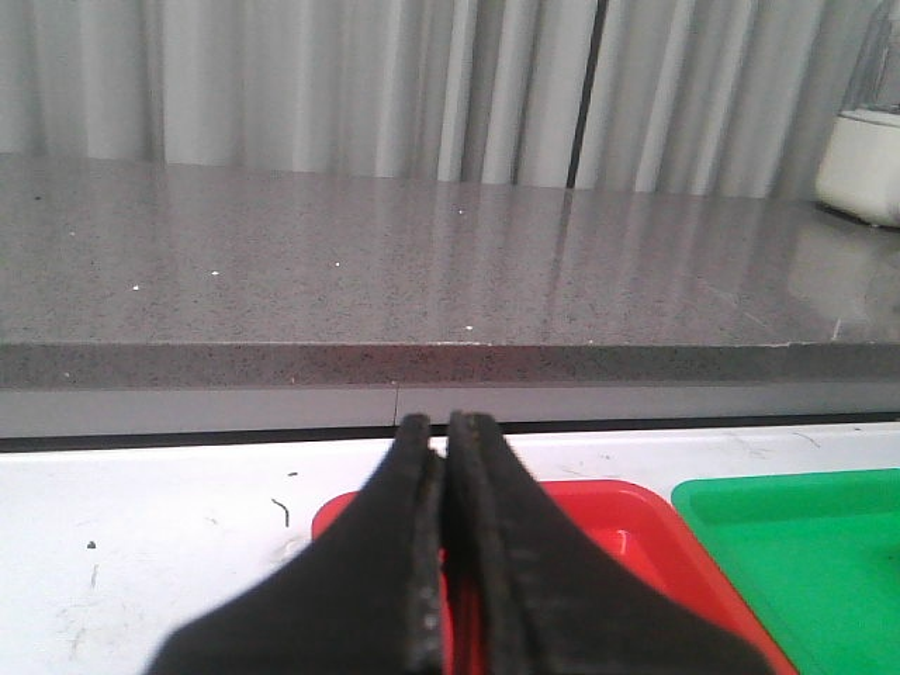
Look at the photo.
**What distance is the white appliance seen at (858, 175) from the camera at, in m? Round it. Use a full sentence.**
The white appliance seen at (858, 175) lies at roughly 1.18 m from the camera.

